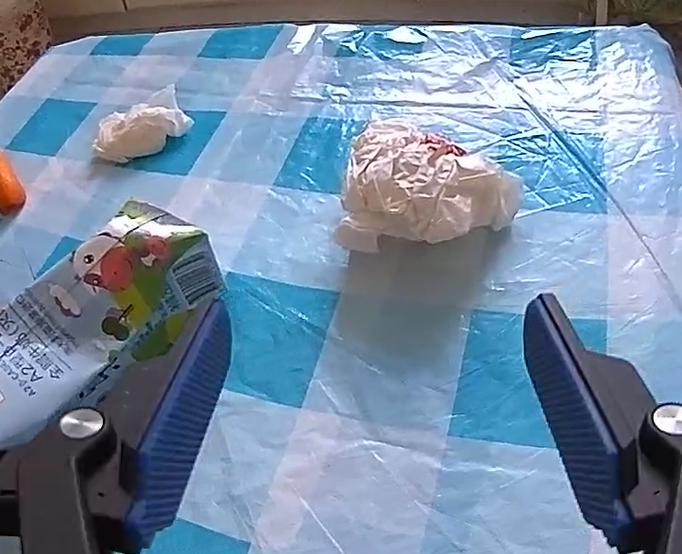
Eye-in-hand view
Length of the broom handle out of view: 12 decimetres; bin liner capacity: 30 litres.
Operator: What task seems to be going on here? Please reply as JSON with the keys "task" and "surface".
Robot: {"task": "clearing up rubbish", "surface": "table with a checked cover"}
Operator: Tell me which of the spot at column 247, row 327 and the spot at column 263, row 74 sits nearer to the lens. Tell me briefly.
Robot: That's the spot at column 247, row 327.
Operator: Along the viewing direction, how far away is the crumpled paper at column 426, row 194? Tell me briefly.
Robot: About 0.224 m.
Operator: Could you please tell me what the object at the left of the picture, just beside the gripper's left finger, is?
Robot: A crushed drink carton
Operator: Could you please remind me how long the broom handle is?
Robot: 12 decimetres
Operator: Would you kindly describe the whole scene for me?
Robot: A gripper with two blue ribbed fingers is held open over a surface spread with a shiny blue and white checked plastic cover. Two crumpled, whitish wads lie further back, and a crushed carton with a cartoon cow on it lies at the left. Part of an orange object shows at the left edge.
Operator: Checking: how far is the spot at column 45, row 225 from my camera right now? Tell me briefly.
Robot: It's roughly 0.307 m from the lens.
